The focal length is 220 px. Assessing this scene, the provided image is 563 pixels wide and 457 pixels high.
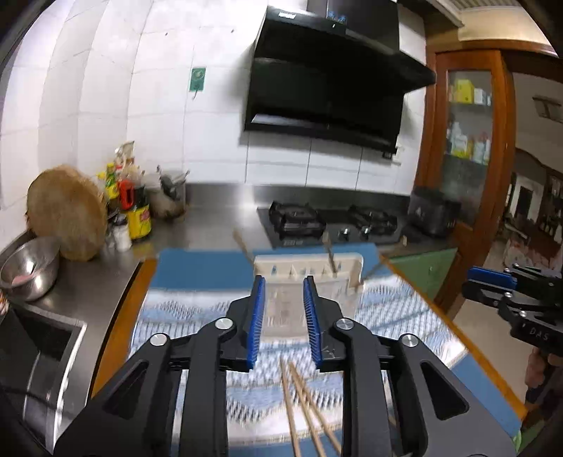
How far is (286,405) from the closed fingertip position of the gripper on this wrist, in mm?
253

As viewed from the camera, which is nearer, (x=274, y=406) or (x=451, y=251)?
(x=274, y=406)

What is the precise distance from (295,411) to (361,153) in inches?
49.49

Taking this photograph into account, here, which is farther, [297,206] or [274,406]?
[297,206]

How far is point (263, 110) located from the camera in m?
0.910

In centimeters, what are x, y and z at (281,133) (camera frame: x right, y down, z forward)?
(-1.0, -45.0, 97.2)

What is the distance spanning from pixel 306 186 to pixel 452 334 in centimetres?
98.0

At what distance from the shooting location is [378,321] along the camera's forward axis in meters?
0.408

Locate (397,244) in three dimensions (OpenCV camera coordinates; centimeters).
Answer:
(50.6, 7.4, 87.3)

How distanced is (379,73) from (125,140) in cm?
133.3

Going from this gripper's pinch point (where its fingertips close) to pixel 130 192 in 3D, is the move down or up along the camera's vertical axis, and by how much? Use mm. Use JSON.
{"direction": "up", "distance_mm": 153}

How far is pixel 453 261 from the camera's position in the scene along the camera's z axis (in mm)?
1016

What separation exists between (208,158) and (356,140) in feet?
2.564

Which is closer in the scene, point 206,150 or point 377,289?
point 377,289

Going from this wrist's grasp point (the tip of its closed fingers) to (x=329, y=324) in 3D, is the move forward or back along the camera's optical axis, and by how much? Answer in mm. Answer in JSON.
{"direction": "back", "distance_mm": 51}

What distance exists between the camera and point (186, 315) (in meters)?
0.379

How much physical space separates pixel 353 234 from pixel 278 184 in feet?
1.520

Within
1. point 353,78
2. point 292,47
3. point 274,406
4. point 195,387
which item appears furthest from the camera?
point 353,78

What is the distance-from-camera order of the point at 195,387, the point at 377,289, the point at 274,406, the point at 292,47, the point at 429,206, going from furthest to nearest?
the point at 429,206 > the point at 292,47 > the point at 377,289 > the point at 274,406 > the point at 195,387

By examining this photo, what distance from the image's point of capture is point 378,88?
3.070 ft

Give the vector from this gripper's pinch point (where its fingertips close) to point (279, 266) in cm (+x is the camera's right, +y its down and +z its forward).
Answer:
(-0.8, 3.2, 23.4)

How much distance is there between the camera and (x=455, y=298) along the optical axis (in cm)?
100.7

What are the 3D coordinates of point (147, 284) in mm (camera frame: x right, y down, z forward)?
(-337, 142, 447)

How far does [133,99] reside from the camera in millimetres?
747

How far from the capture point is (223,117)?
0.923m

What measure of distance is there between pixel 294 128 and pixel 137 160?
0.812m

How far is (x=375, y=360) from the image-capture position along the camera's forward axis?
0.186 feet
